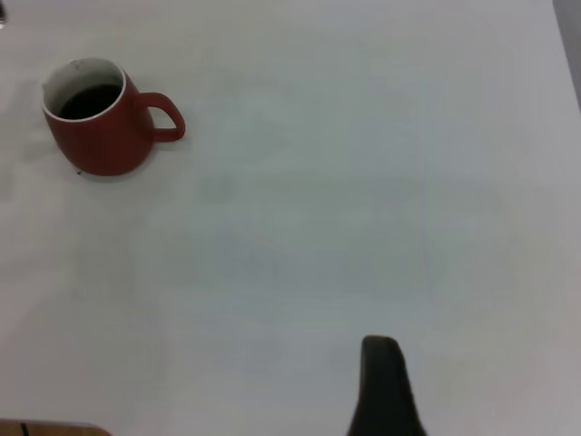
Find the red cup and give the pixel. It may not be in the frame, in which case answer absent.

(98,127)

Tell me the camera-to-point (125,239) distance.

around 0.529 metres

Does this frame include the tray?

no

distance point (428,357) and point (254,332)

around 0.149 metres

